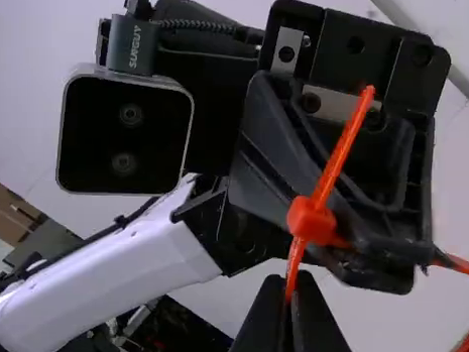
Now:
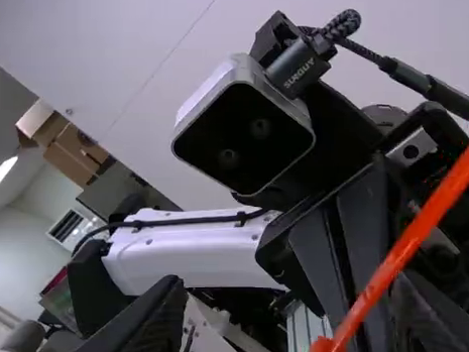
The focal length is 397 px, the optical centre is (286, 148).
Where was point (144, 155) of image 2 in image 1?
[77, 209]
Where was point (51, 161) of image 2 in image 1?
out of view
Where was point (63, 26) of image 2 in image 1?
out of view
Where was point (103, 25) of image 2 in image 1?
[27, 72]
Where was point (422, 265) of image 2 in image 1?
moved
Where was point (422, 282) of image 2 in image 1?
on the gripper
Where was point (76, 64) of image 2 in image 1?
out of view
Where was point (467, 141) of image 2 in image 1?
moved
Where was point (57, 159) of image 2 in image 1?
out of view
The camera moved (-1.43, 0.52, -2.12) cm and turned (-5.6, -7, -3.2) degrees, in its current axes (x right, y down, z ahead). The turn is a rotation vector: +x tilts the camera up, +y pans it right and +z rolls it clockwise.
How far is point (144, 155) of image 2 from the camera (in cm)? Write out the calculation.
In image 1: (77, 209)
Lens distortion: small
With the camera's turn undone = (77, 209) rotated by (5.6, 7, 3.2) degrees = (135, 158)
Parallax in x = 135 - 144 = -9 px, too small to triangulate
Depth by eye ~ 87.1 cm
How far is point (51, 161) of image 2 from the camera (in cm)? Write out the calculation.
In image 1: out of view, so can't triangulate
Depth by eye ~ 253.6 cm
